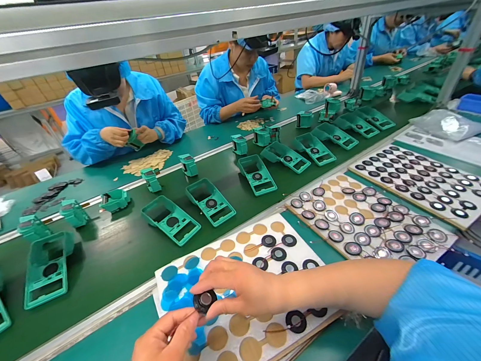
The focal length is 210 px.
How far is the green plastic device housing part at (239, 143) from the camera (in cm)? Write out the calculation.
Edge pixels: (239, 134), (239, 155)
True size ≈ 9.2 cm
Size in pixels = 155 − 134 = 21 px
Distance from the camera = focal length × true size ÷ size in pixels = 210 × 9.2 ÷ 21 = 92.0 cm
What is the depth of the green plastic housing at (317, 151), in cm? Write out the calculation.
Edge pixels: (298, 136), (331, 162)
True size ≈ 17.0 cm
Size in pixels = √((331 − 298)² + (162 − 136)²) = 42 px
Distance from the camera = focal length × true size ÷ size in pixels = 210 × 17.0 ÷ 42 = 85.0 cm
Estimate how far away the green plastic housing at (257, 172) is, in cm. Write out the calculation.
Edge pixels: (245, 156), (266, 194)
True size ≈ 15.4 cm
Size in pixels = √((266 − 245)² + (194 − 156)²) = 43 px
Distance from the camera = focal length × true size ÷ size in pixels = 210 × 15.4 ÷ 43 = 75.2 cm
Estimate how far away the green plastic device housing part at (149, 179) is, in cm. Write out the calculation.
Edge pixels: (145, 168), (156, 192)
True size ≈ 9.3 cm
Size in pixels = √((156 − 145)² + (192 − 168)²) = 26 px
Distance from the camera = focal length × true size ÷ size in pixels = 210 × 9.3 ÷ 26 = 75.1 cm
